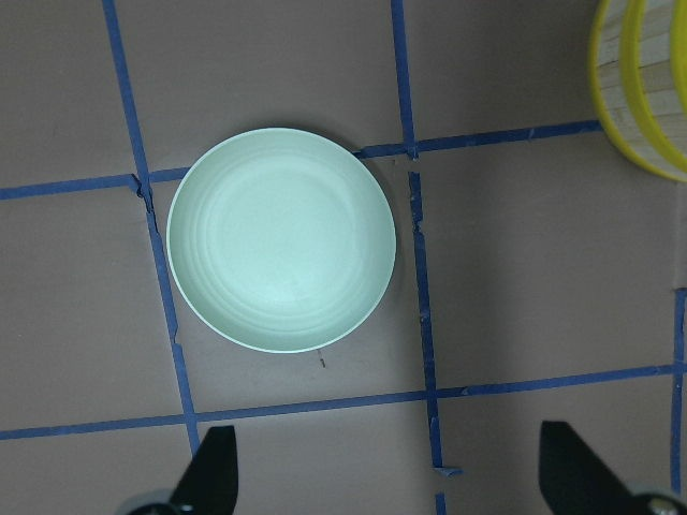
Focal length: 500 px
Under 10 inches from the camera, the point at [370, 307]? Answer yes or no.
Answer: no
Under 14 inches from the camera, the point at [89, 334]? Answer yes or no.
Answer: no
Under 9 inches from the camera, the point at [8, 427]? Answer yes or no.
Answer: no
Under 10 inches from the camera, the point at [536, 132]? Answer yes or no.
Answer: no
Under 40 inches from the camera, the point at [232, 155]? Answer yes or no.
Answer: yes
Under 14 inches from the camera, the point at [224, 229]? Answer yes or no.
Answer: no
